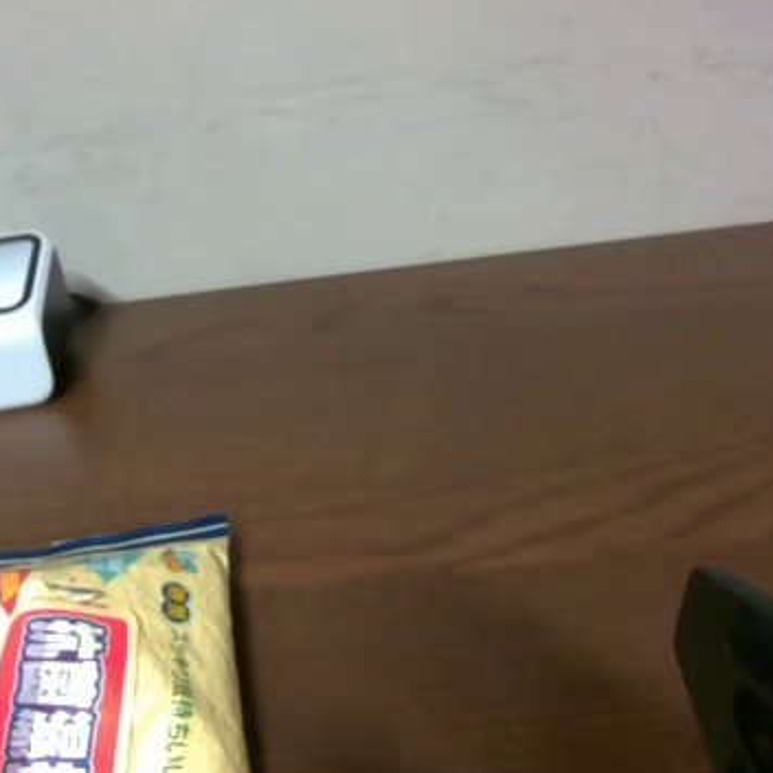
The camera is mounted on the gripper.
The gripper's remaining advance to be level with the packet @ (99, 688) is 10cm.
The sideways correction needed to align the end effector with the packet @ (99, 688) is 7cm to the left.
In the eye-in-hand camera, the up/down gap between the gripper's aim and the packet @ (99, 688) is 12cm down.
